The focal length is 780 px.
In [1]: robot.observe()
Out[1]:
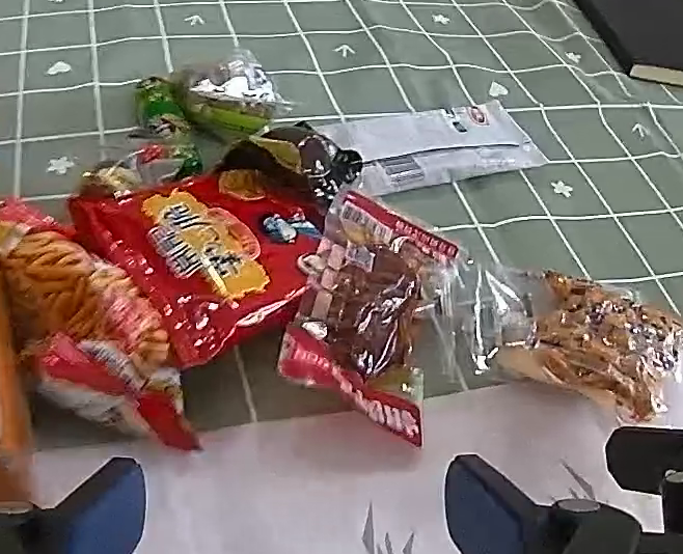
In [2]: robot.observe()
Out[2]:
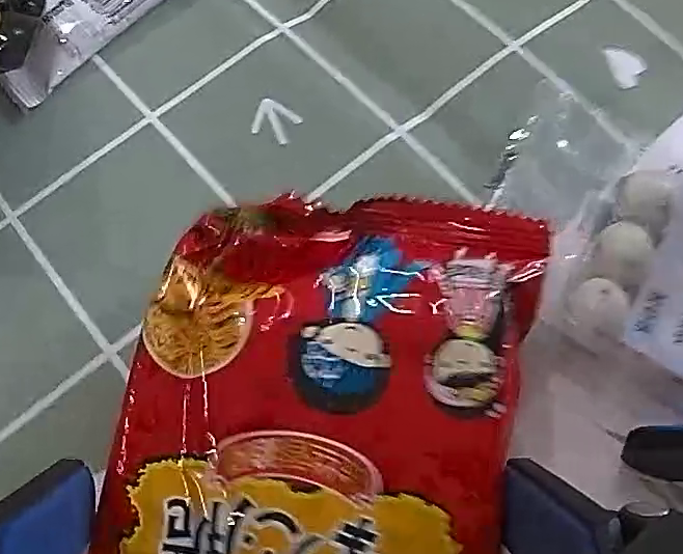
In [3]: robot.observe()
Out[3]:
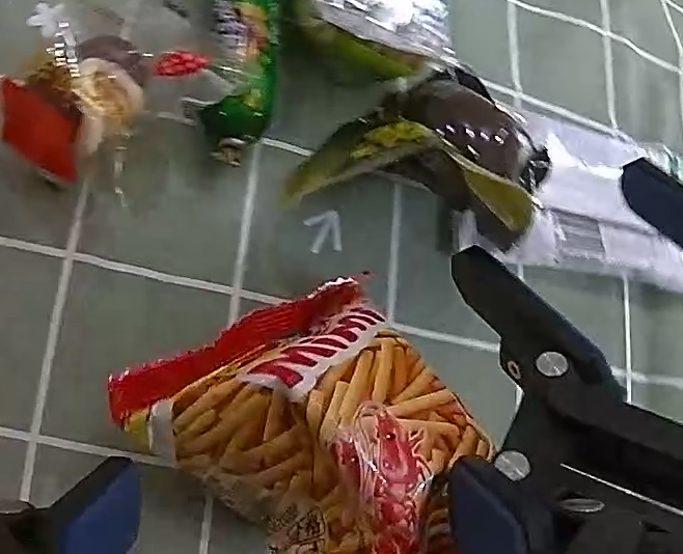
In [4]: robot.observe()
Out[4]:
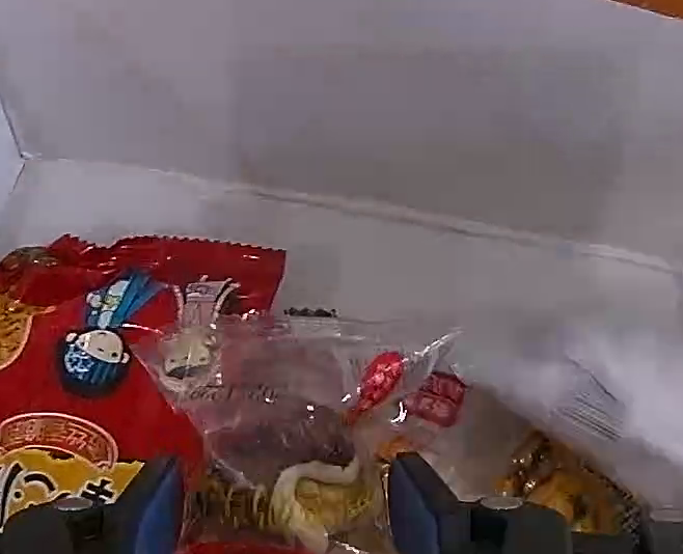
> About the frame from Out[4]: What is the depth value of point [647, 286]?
around 9.4 inches
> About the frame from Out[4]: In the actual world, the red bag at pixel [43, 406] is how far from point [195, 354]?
around 1.6 inches
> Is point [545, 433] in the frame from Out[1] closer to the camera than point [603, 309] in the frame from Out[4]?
no
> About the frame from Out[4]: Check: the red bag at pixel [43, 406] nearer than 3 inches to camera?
no
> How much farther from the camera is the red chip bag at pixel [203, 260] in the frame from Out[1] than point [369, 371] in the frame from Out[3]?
6.1 inches
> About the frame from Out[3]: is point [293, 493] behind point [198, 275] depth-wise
no
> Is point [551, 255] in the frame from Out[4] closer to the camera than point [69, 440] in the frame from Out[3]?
no
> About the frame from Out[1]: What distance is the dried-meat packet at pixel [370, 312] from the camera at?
around 13.3 inches
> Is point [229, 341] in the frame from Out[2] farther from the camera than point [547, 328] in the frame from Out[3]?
no
